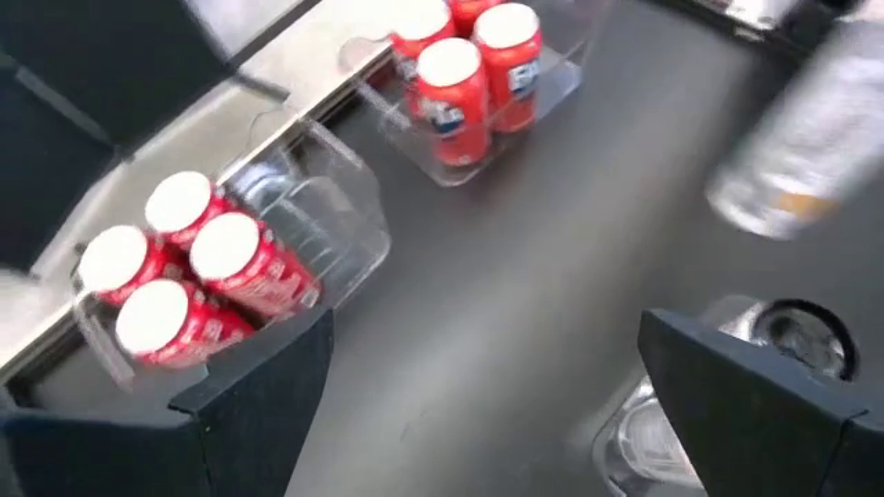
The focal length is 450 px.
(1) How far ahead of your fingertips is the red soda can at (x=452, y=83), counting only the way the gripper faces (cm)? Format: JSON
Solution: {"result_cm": 32.9}
